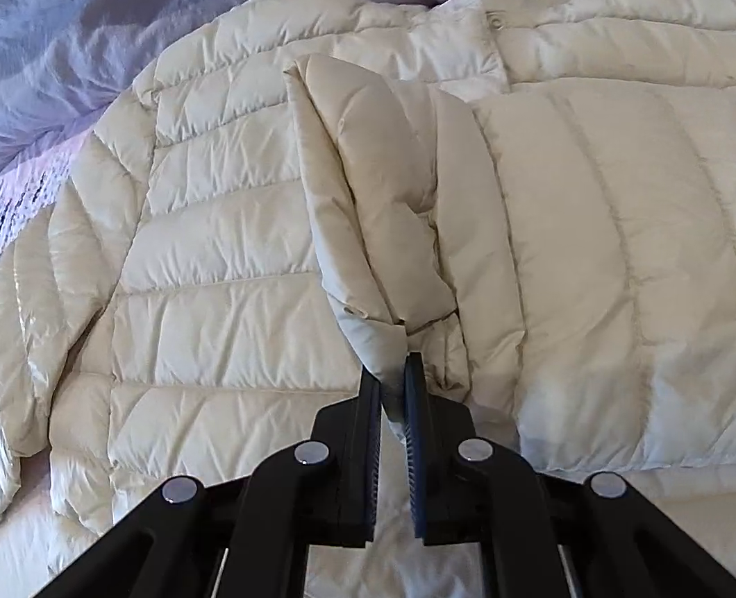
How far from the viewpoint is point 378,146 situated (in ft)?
0.367

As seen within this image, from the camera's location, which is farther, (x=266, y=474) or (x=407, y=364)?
(x=407, y=364)

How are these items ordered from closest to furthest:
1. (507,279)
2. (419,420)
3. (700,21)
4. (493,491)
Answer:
(493,491) < (419,420) < (507,279) < (700,21)

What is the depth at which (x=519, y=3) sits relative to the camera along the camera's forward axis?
19.3 cm

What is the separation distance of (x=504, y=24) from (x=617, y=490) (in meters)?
0.229

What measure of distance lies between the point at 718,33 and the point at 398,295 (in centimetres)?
25.0

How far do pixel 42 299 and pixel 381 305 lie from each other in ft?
0.714

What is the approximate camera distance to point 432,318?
0.118m

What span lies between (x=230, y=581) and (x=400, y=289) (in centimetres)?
8.1

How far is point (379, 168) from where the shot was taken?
11.1 centimetres

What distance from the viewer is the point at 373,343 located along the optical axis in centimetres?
10.8

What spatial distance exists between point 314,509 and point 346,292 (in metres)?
0.054

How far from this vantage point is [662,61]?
0.525ft

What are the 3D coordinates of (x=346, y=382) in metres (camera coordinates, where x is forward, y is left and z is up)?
(0.139, 0.007, -0.027)

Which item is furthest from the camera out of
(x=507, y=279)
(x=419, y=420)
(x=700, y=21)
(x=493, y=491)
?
(x=700, y=21)

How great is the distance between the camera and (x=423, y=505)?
70mm

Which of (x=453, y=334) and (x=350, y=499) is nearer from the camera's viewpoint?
(x=350, y=499)

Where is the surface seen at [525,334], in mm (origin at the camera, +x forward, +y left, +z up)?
(115, -44, -10)

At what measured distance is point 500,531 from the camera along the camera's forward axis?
0.189 ft

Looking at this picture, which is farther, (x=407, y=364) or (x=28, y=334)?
(x=28, y=334)

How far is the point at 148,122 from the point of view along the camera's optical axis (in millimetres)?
220

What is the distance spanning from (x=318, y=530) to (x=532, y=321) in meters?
0.081

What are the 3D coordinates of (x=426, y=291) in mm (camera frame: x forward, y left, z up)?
(116, -16, 2)
